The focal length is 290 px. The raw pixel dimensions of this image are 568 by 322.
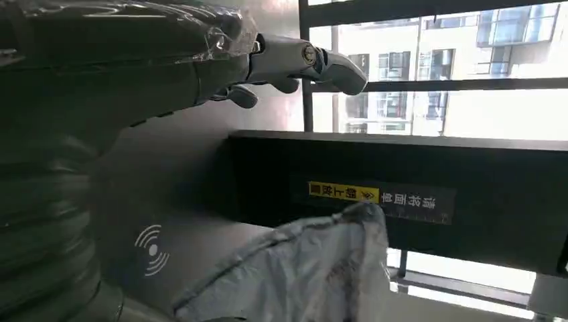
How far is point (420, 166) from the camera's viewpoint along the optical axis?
326mm

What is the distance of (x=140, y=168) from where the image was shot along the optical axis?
0.274 meters

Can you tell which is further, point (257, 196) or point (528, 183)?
point (257, 196)

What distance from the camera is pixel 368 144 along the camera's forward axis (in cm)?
34.2

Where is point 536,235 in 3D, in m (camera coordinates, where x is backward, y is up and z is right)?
(-0.307, -0.079, 0.268)

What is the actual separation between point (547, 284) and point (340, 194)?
9.475 feet

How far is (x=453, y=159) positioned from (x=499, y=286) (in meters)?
3.029

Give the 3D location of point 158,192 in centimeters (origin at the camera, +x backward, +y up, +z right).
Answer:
(-29.8, -3.1, -13.6)

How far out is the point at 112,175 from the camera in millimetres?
245

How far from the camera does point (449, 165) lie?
0.315 m

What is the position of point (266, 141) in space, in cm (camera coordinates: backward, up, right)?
(-38.9, 2.9, -3.0)

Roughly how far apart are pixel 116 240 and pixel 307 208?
0.750ft

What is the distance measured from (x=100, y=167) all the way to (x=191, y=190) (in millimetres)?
124

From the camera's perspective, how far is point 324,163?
0.367 meters

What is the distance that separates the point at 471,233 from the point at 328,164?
0.184 metres

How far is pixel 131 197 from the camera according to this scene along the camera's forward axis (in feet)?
0.871

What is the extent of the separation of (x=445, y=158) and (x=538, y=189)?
0.304ft

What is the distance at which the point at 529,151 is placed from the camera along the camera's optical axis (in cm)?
28.3

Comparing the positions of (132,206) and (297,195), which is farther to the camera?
(297,195)

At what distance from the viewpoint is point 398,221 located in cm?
35.5
